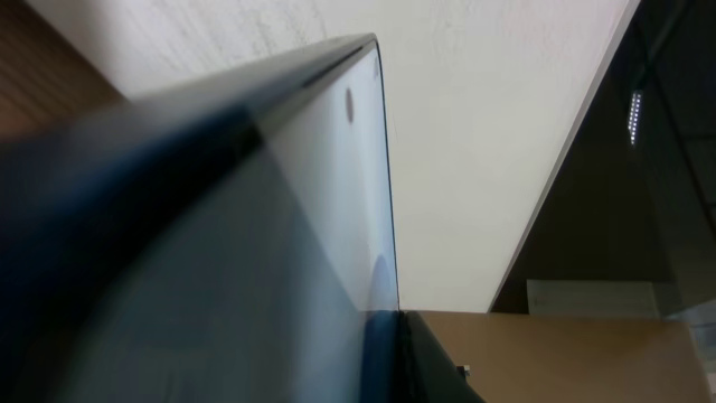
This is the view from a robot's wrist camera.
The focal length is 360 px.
Guess how far point (x=681, y=359) is from the lens. Answer in a sentence.
The depth is 739 millimeters.
Tell me the distance between point (x=681, y=359) and point (x=620, y=357). Answer in a sentence.
The distance is about 110 millimeters.
what is distance of point (x=593, y=48) to the camera
Tell me briefly.
Looks like 232 millimeters.
Could you estimate how far point (x=255, y=20) is from the camera? Answer in a sentence.
Point (x=255, y=20) sits about 229 millimeters away.
For point (x=540, y=133) and point (x=329, y=22), which is farther from the camera? Answer in a sentence.
Point (x=540, y=133), it's more distant.
Please determine how far apart point (x=255, y=20) and point (x=593, y=48) are. Tell me briefly.
approx 217 millimeters
Is point (x=620, y=357) less than 400 millimeters away from where the picture was taken? (Y/N)
N
